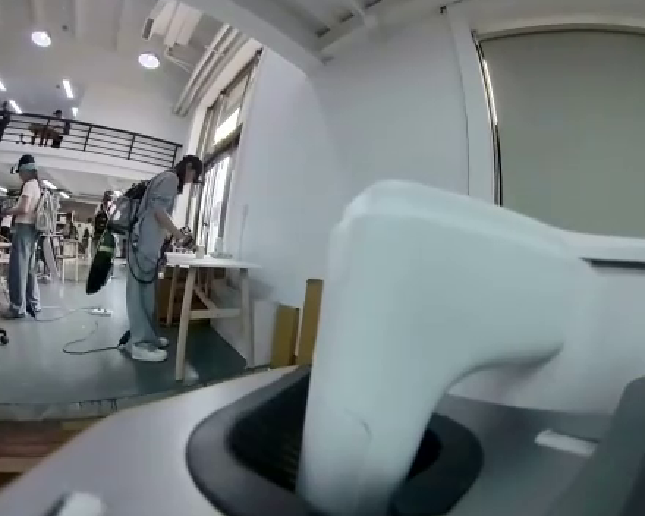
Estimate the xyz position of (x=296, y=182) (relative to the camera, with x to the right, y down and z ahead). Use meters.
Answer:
(-0.188, -0.553, 1.564)

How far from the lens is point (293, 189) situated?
1581 millimetres

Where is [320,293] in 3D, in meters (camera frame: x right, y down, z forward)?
(-0.013, 0.212, 1.289)

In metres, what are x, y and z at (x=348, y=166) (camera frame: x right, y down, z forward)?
(0.150, -0.542, 1.244)

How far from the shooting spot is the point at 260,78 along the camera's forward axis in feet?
7.474

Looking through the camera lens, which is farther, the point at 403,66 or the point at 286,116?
the point at 286,116

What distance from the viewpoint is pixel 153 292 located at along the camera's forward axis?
126.3cm

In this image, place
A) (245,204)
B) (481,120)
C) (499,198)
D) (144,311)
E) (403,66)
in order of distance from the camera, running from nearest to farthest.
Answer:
(481,120) → (499,198) → (403,66) → (144,311) → (245,204)

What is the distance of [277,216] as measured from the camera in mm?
1697

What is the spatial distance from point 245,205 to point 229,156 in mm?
1876

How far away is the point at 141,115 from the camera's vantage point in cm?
421.7

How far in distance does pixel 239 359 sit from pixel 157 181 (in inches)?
54.47

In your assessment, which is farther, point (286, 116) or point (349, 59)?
point (286, 116)

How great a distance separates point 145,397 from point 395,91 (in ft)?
7.202

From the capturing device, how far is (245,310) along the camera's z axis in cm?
140.0

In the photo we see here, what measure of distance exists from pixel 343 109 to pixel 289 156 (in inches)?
22.23

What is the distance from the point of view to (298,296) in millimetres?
1475

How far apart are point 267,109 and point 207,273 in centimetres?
181.1

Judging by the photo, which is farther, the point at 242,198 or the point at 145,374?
the point at 242,198

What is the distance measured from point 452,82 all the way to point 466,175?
510mm

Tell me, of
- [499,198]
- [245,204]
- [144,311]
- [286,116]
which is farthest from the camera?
[245,204]

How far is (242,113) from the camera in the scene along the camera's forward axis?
3200 millimetres

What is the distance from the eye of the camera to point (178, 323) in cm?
195.7
